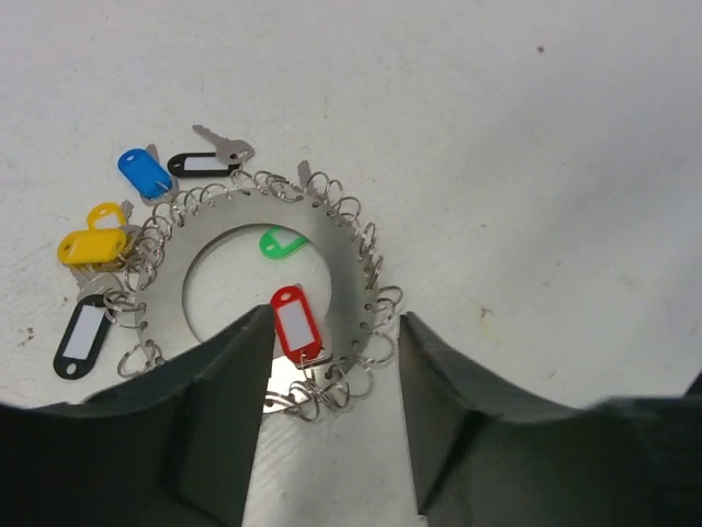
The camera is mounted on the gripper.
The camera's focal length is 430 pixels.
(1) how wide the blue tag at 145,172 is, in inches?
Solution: I'd say 0.9 in.
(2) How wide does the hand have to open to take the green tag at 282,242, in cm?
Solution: That'd be about 2.4 cm.
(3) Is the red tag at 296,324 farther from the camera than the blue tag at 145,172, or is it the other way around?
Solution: The blue tag, by depth.
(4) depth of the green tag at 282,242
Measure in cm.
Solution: 27.4 cm.
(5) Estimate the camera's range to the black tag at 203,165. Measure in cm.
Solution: Looks like 29.8 cm.
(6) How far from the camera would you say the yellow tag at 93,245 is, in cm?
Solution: The yellow tag at 93,245 sits about 25.3 cm away.
